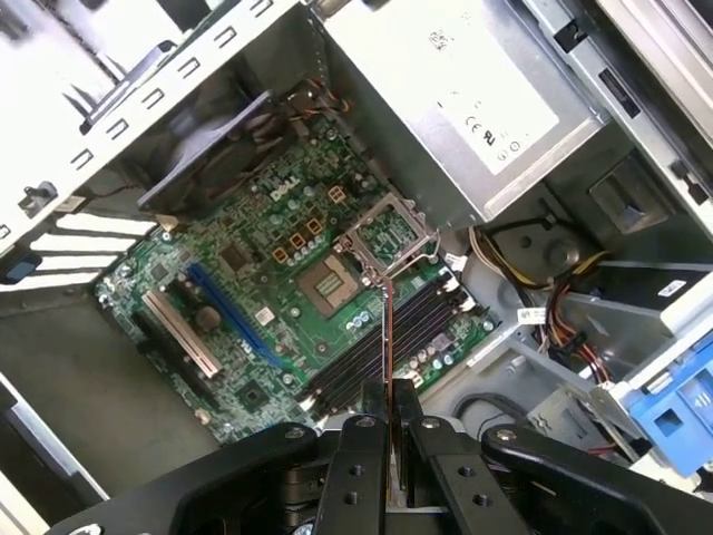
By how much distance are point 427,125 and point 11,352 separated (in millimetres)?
276

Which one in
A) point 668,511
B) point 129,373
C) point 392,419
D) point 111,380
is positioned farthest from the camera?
point 129,373

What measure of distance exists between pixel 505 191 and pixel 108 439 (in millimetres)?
282

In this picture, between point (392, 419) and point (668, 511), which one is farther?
point (392, 419)

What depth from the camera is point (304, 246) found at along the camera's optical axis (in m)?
0.363

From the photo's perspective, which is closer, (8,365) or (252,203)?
(8,365)

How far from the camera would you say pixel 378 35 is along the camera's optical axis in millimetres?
216

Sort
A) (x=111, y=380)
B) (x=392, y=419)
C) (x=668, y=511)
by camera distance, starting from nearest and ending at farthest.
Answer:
(x=668, y=511) < (x=392, y=419) < (x=111, y=380)

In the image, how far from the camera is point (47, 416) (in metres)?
0.253

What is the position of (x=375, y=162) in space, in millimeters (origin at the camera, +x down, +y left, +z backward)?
(-92, -15, -366)

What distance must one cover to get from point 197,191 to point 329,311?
0.147 meters

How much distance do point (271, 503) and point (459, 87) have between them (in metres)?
0.199

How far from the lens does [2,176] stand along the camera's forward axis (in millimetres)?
373

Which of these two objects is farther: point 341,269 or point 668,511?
point 341,269

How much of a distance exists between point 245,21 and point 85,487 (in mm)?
240

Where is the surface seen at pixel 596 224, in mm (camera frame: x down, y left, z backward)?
(-38, -186, -341)

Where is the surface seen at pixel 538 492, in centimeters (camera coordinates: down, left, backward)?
(4.9, -4.0, -9.7)

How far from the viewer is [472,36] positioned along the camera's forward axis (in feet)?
0.710

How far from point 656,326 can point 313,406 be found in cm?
24.3

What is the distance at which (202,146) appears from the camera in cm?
22.2

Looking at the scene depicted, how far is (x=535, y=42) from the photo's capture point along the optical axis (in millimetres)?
216

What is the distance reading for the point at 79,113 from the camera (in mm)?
354

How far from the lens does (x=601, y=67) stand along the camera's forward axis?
20.7cm
